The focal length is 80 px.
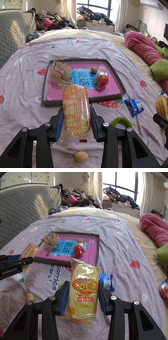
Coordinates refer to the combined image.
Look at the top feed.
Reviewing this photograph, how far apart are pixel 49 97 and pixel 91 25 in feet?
9.172

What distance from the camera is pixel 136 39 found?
2.088 ft

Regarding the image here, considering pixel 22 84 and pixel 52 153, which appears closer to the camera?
pixel 52 153

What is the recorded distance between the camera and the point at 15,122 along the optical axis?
0.536ft

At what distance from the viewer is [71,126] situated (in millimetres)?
90

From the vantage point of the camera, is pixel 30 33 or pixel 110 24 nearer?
pixel 30 33

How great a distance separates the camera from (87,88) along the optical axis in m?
0.303

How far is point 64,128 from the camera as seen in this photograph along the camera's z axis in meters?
0.090

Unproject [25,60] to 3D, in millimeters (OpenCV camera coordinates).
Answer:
(-370, -158, 400)

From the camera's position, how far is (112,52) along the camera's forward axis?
560 mm

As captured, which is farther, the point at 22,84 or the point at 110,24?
the point at 110,24

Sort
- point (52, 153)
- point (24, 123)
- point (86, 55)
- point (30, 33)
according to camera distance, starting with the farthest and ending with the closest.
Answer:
1. point (30, 33)
2. point (86, 55)
3. point (24, 123)
4. point (52, 153)

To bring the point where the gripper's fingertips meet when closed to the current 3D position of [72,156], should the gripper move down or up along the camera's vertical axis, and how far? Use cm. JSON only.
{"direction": "down", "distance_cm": 14.2}

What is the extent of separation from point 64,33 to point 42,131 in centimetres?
125.9

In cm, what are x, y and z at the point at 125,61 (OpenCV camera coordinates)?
(29.9, -16.0, 49.7)

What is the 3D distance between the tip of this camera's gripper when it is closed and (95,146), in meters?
0.134

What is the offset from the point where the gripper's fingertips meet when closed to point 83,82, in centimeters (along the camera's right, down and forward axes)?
(0.9, -5.0, 19.8)

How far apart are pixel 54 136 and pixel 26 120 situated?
204 mm

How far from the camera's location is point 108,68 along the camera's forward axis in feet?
1.318

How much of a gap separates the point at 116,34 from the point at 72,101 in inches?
116.63

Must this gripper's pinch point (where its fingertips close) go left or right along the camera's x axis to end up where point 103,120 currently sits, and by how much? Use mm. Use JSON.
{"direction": "right", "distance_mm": 35}

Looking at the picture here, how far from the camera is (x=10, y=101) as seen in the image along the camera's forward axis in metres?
0.208

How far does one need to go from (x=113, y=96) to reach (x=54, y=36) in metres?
0.966

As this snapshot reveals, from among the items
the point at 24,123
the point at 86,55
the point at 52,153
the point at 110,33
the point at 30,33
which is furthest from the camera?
the point at 110,33

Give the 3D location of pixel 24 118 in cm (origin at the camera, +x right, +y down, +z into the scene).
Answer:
(-18.7, 10.8, 18.4)

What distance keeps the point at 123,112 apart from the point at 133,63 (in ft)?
1.415

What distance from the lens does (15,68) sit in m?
0.344
